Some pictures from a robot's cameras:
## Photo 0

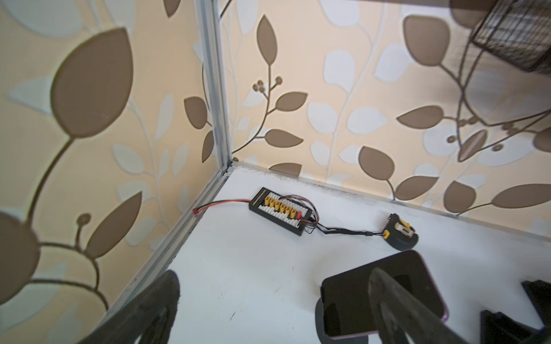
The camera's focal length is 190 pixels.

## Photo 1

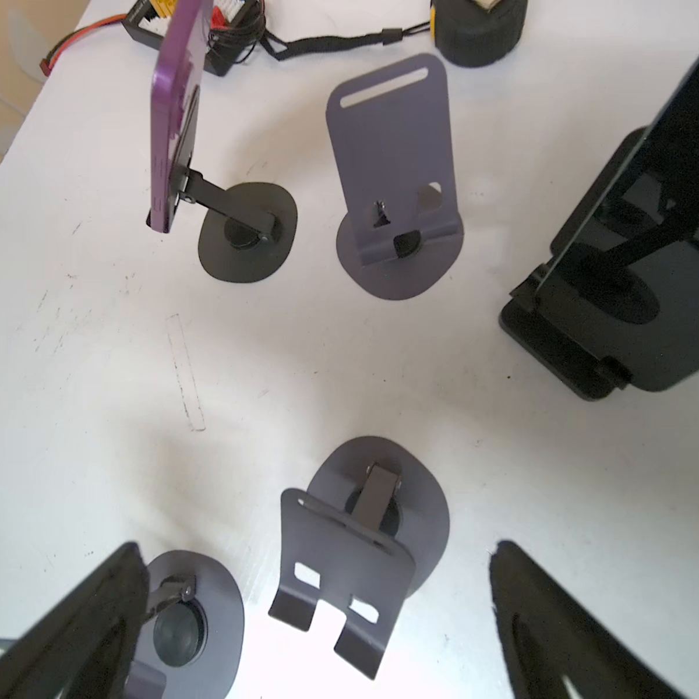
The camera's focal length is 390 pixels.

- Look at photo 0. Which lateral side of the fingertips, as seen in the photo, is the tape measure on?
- right
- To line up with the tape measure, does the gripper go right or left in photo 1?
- right
